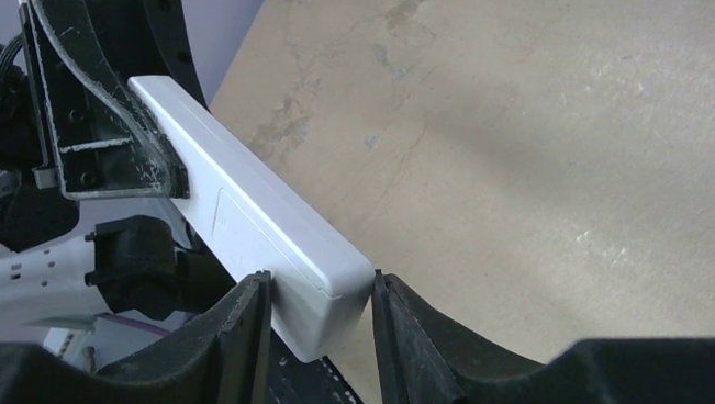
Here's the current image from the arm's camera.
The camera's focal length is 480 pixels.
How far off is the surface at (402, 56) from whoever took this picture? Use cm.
about 45.6 cm
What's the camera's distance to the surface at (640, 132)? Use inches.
about 11.9 in
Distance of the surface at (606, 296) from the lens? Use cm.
about 29.3 cm
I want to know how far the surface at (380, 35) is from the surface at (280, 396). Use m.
about 0.365 m
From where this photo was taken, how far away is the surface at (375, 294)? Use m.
about 0.133 m
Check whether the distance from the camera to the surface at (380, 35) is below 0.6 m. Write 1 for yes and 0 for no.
1
